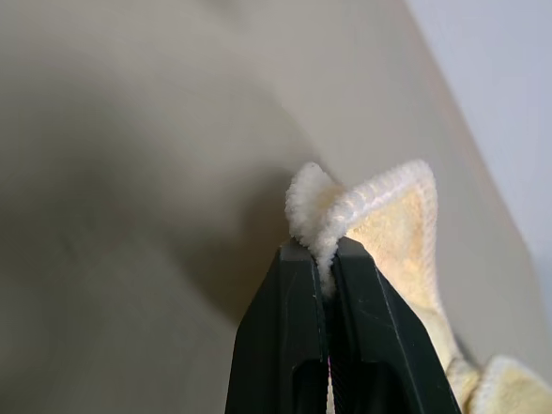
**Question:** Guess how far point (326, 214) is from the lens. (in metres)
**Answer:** Roughly 0.090 m from the viewpoint.

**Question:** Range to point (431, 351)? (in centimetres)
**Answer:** 6.3 cm, roughly.

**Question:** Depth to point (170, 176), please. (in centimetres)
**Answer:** 11.7 cm or so.

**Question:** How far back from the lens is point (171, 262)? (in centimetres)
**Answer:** Somewhere near 10.7 cm.

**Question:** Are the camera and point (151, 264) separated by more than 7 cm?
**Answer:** yes

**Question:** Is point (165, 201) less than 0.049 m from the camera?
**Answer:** no

